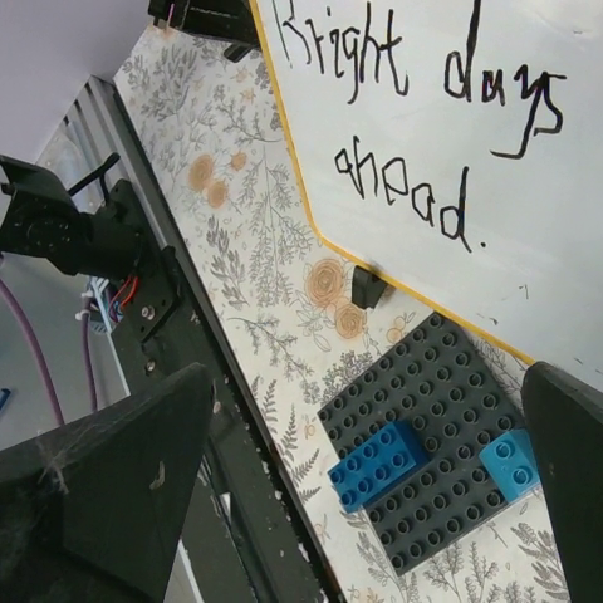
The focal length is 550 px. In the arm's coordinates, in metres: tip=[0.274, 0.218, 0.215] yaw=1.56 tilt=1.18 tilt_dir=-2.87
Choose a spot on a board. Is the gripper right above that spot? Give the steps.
Board: pixel (602, 166)
Going straight down, the gripper lands at: (569, 402)
Gap right in the picture ≈ 0.052 m
Gap up in the picture ≈ 0.081 m
Picture right, in the arm's axes = (cos(yaw), sin(yaw)) = (cos(1.56), sin(1.56)) = (0.011, 1.000)
Picture up, in the arm's axes = (-sin(yaw), cos(yaw)) = (-1.000, 0.011)
Move = gap right × picture right + gap up × picture up = 0.052 × (0.011, 1.000) + 0.081 × (-1.000, 0.011) = (-0.080, 0.053) m
New position = tip + move = (0.274, 0.218) + (-0.080, 0.053) = (0.194, 0.271) m
Length of the move = √((-0.080)² + 0.053²) = 0.096 m
Lined up (within 0.02 m)? 0.096 ≥ 0.02, so no
